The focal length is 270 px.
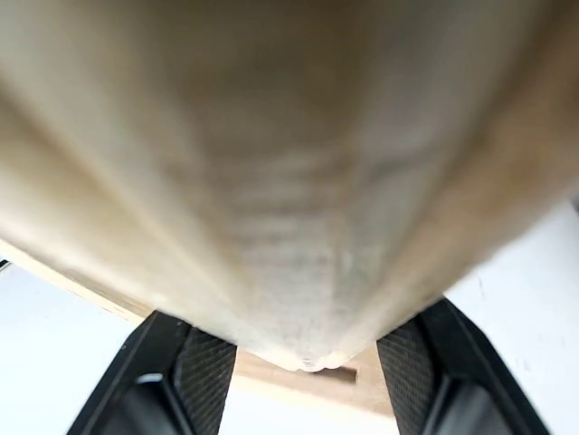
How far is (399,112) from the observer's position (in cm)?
4.0

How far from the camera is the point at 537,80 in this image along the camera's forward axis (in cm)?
4.4

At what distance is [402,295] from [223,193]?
4.1 centimetres

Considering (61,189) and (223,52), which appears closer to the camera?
(223,52)

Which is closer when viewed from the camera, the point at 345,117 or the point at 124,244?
the point at 345,117

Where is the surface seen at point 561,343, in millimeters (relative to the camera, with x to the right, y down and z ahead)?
(218, 90, 223)

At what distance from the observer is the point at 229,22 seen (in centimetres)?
3.5

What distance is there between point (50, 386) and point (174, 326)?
392mm

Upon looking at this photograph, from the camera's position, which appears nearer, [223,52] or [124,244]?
[223,52]

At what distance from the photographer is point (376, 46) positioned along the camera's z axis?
35 mm

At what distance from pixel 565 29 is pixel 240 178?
2.24 inches

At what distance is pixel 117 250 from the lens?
6.3 centimetres

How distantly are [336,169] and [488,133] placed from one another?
26 mm

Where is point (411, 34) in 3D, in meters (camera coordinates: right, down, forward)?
(0.014, -0.025, 0.035)

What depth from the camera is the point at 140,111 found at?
0.042m

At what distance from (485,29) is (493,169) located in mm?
23

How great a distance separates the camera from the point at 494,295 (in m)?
0.271

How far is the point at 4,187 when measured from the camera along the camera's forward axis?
62mm

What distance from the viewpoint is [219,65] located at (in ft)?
0.123

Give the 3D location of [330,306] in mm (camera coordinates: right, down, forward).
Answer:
(7, 15, 58)

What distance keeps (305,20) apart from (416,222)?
0.036 meters
